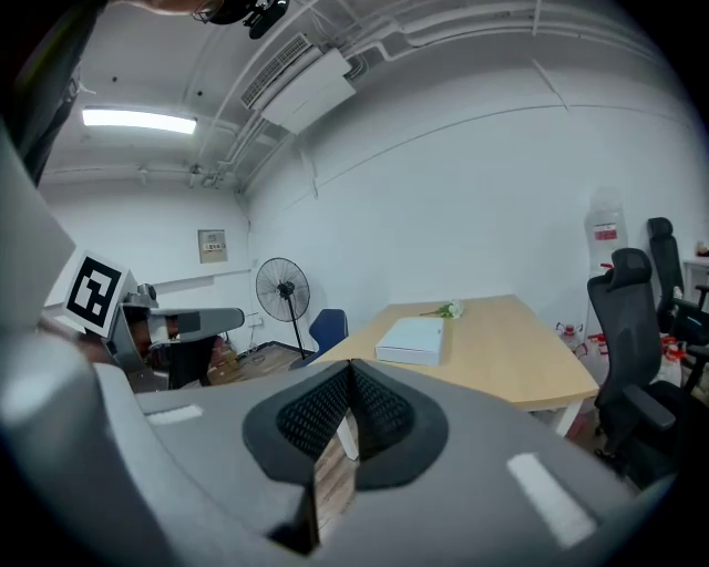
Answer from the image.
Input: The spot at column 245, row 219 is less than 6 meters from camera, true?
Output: Yes.
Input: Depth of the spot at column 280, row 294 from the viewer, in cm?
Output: Depth: 185.6 centimeters.
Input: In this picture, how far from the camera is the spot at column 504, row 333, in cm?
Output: Approximately 53.5 centimeters.
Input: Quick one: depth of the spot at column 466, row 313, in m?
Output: Somewhere near 0.842 meters.
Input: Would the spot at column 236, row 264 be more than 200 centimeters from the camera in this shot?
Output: Yes.
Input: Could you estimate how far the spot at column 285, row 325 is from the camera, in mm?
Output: I'd say 2411 millimeters.
